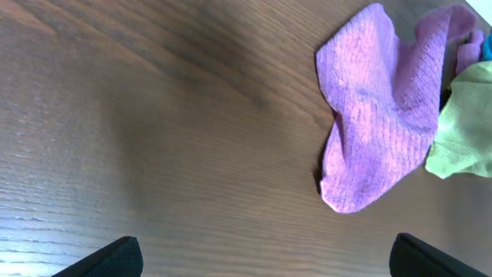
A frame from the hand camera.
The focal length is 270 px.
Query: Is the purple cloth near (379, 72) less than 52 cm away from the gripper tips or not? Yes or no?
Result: Yes
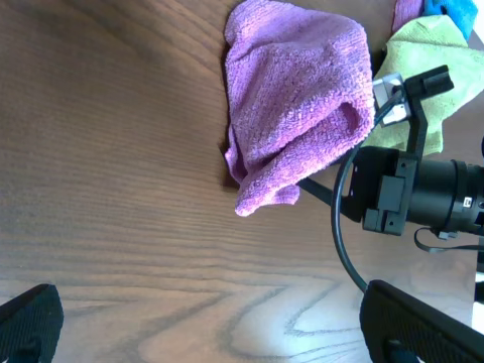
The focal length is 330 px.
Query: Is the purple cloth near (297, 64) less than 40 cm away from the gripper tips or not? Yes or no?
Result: Yes
